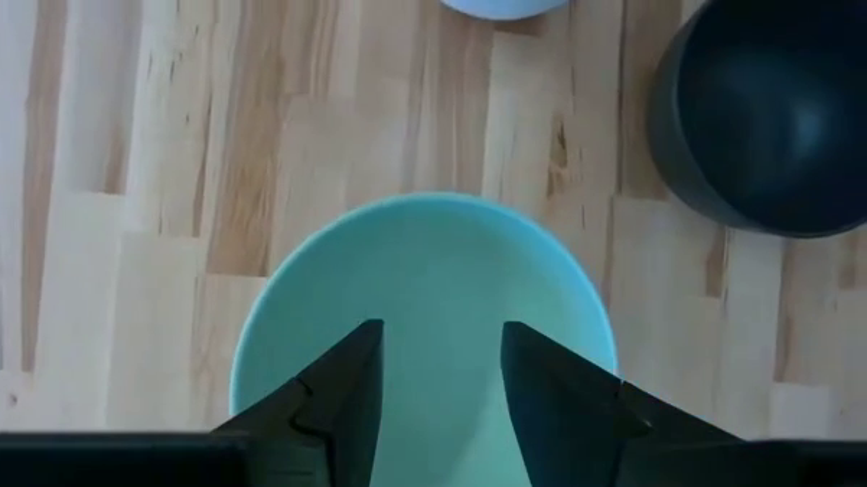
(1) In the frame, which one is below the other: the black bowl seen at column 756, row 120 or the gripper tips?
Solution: The gripper tips.
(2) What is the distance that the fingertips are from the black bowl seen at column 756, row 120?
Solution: 33 centimetres.
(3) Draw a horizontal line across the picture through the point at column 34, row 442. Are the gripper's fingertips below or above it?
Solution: Above.
